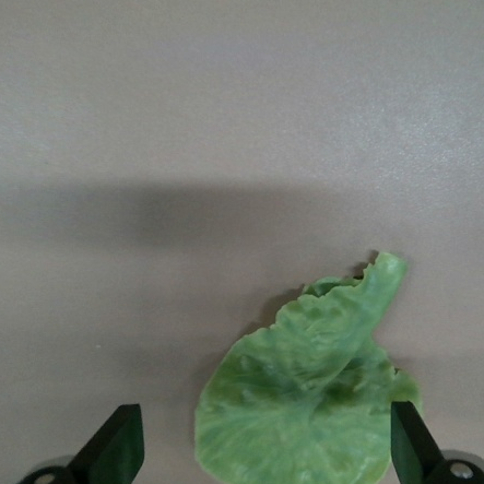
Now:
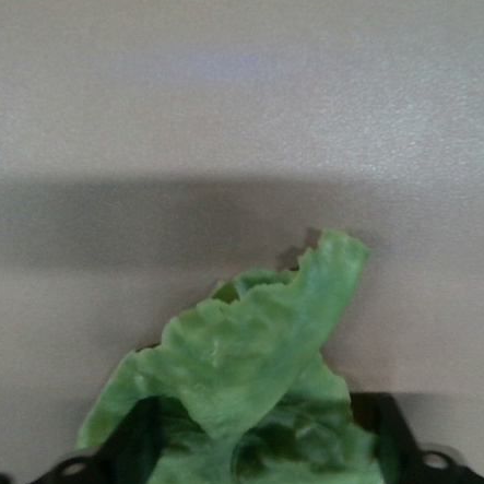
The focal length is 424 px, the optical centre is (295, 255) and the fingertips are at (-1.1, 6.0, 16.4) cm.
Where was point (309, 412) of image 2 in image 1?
[364, 374]
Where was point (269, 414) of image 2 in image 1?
[339, 377]
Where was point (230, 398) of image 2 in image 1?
[315, 361]
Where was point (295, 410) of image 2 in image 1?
[353, 372]
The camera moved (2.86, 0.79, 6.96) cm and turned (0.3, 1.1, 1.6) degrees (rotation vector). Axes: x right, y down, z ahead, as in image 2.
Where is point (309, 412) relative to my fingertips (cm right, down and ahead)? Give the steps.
Match in image 1: (364, 374)
Lens distortion: small
Corrected for the turn = (364, 374) rotated by (-0.3, -1.1, -1.6) degrees = (359, 374)
Parallax in x = 359 − 309 = 50 px
Pixels from centre = 359 − 295 = 64 px
Depth = (focal length × move right − pixels from centre × move ahead) ÷ parallax = (424 × 2.86 − 64 × 6.96) ÷ 50 = (1212.64 − 445.44) ÷ 50 = 767.2 ÷ 50 = 15.3 cm
Right of the camera = (x − centre x) × depth ÷ focal length = (309 − 295) × 15.3 ÷ 424 = 0.5 cm
Down from the camera = (y − centre y) × depth ÷ focal length = (412 − 255) × 15.3 ÷ 424 = 5.7 cm
From the fingertips = (right, down, depth) − fingertips = (0.5, 5.7, 15.3) − (-1.1, 6.0, 16.4) = (1.6, -0.3, -1.1) cm
Between the fingers? yes
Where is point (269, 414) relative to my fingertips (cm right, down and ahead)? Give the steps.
Match in image 1: (339, 377)
Lens distortion: small
Corrected for the turn = (339, 377) rotated by (-0.3, -1.1, -1.6) degrees = (334, 378)
Parallax in x = 334 − 269 = 65 px
Pixels from centre = 334 − 295 = 39 px
Depth = (focal length × move right − pixels from centre × move ahead) ÷ parallax = (424 × 2.86 − 39 × 6.96) ÷ 65 = (1212.64 − 271.44) ÷ 65 = 941.2 ÷ 65 = 14.5 cm
Right of the camera = (x − centre x) × depth ÷ focal length = (269 − 295) × 14.5 ÷ 424 = -0.9 cm
Down from the camera = (y − centre y) × depth ÷ focal length = (414 − 255) × 14.5 ÷ 424 = 5.4 cm
From the fingertips = (right, down, depth) − fingertips = (-0.9, 5.4, 14.5) − (-1.1, 6.0, 16.4) = (0.2, -0.6, -1.9) cm
Between the fingers? yes
